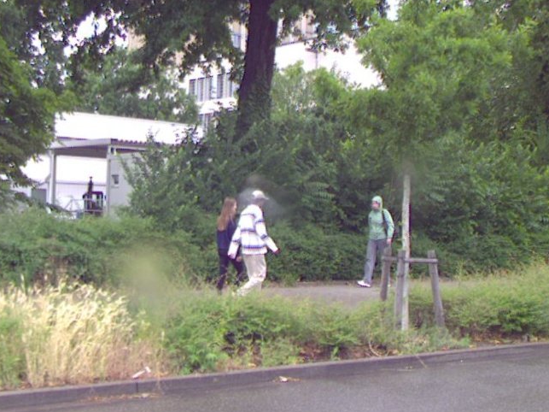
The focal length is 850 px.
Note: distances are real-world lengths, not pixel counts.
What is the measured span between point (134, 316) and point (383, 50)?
4923 millimetres

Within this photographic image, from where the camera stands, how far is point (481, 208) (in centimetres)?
2144

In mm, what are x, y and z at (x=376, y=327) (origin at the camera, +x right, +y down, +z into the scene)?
(1156, 1368, 10110)

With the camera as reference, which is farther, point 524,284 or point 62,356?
point 524,284

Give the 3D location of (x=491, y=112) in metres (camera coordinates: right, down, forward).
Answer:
(7.43, -3.11, 31.11)

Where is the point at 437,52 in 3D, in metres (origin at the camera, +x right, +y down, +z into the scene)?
(1.85, -1.71, 10.29)

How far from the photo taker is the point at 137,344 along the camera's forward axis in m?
8.00

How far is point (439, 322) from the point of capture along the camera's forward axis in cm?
1116

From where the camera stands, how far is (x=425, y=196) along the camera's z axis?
21461 mm

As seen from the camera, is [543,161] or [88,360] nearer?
[88,360]

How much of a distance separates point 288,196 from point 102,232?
4.50 m

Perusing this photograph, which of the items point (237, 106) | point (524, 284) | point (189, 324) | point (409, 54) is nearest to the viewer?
point (189, 324)

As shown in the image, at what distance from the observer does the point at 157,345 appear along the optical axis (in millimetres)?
8377

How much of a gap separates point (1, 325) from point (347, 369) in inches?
146

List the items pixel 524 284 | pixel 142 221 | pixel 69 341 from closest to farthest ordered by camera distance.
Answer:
pixel 69 341 → pixel 524 284 → pixel 142 221

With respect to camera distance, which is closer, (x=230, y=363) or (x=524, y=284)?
(x=230, y=363)

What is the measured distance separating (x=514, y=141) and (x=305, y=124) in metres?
8.97

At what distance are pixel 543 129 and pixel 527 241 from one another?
5134mm

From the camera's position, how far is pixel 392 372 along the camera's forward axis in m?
9.32

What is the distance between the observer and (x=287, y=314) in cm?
990

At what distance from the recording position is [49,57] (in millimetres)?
35924

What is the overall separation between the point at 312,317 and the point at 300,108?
1118cm

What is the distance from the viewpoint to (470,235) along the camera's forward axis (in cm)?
2109
